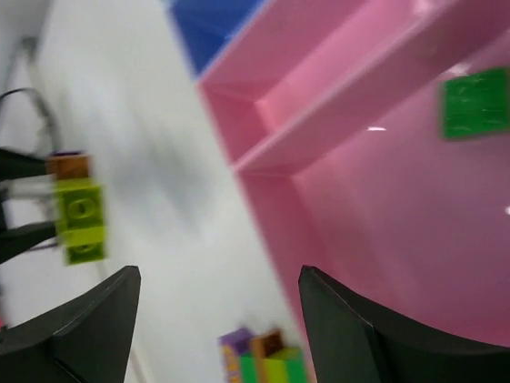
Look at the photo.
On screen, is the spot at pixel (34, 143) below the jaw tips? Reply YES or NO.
NO
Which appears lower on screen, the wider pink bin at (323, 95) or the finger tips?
the finger tips
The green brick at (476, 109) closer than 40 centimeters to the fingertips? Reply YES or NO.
YES
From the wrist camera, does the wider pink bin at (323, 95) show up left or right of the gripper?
right
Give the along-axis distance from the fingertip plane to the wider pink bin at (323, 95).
9.7 centimeters
